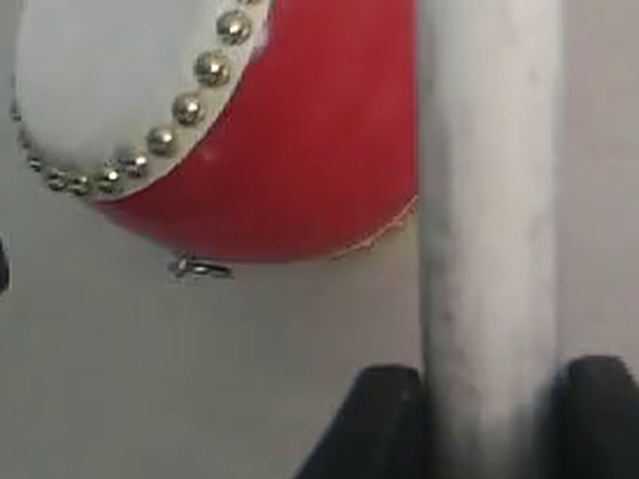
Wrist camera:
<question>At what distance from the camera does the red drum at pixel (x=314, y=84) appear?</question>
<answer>Close to 0.301 m.</answer>
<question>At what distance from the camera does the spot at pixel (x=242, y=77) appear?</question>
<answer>Close to 0.291 m.</answer>
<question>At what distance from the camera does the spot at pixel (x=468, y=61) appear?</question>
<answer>Close to 0.095 m.</answer>
